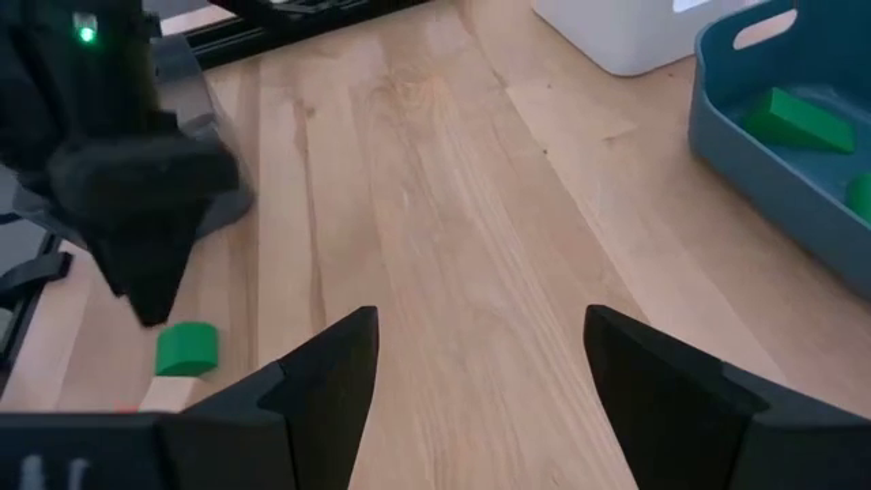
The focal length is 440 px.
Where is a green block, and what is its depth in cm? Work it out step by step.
Location: (787, 121)
Endpoints: (794, 146), (813, 105)
Apparent span = sqrt((813 - 794)^2 + (146 - 105)^2) = 45 px
Actual span ≈ 3.0 cm
Depth = focal length * actual span / apparent span = 440 * 3.0 / 45 = 29.3 cm
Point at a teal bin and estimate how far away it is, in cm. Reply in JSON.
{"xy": [811, 61], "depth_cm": 30.7}
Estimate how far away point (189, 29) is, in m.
0.592
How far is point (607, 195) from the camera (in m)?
0.307
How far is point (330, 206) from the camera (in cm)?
35.2
